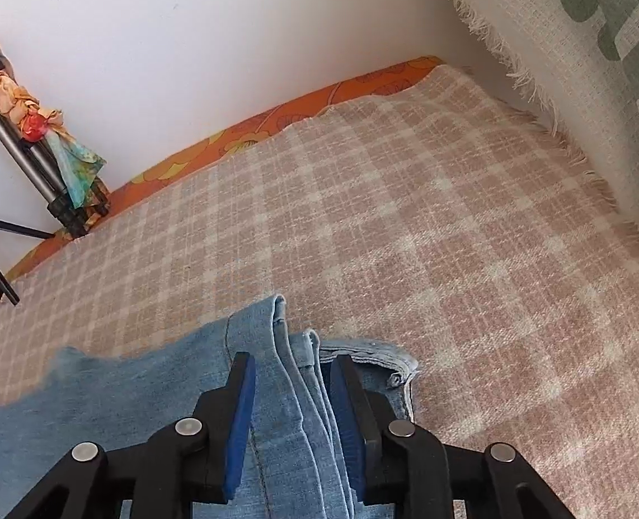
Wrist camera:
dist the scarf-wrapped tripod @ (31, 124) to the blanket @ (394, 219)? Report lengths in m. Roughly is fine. about 0.41 meters
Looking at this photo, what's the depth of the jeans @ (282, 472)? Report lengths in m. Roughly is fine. about 0.12 meters
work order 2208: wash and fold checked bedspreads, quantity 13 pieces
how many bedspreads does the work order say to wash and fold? 13 pieces
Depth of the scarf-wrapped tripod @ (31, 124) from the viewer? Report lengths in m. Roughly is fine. about 0.28 meters
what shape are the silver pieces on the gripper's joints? they're round, like little discs.
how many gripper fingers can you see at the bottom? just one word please two
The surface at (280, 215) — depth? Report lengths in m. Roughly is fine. about 0.28 meters
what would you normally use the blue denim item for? it's normally worn as clothing.
